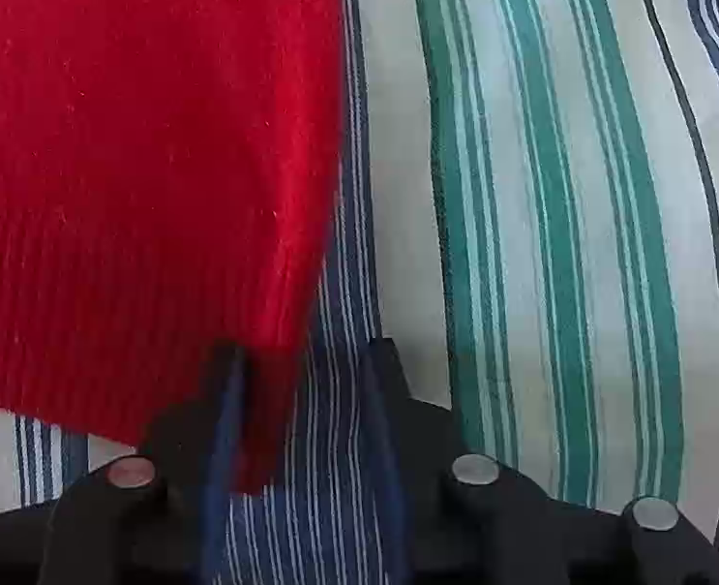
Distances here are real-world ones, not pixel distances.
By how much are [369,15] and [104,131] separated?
0.068 m

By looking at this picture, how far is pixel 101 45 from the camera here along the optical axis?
0.128 meters

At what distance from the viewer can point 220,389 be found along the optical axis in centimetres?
9.7

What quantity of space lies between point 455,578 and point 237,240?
77 millimetres

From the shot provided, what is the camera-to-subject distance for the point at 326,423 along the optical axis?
11.5 centimetres

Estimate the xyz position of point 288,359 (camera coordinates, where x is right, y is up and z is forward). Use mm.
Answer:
(-13, -13, 113)

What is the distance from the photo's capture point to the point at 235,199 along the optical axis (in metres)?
0.120

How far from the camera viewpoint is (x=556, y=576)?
0.205 ft

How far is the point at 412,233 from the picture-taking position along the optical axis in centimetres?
12.0

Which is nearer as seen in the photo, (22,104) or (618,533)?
(618,533)

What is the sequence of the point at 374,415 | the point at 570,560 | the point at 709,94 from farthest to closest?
the point at 709,94
the point at 374,415
the point at 570,560

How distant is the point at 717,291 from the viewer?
11.2 cm

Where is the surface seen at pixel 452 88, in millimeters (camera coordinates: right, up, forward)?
(21, 44, 125)

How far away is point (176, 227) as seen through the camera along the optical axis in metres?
0.118

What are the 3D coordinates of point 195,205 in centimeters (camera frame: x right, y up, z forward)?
(-3.4, 1.8, 11.9)

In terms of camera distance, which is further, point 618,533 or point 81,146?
point 81,146

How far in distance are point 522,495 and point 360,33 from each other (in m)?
0.105

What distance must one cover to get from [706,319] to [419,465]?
72 mm

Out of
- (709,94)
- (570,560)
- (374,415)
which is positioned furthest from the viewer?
(709,94)

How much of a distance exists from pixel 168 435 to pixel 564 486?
7.6 centimetres

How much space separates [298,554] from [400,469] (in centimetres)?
4.2

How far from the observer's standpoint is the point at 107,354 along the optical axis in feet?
0.377

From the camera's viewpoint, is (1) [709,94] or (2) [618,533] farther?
(1) [709,94]
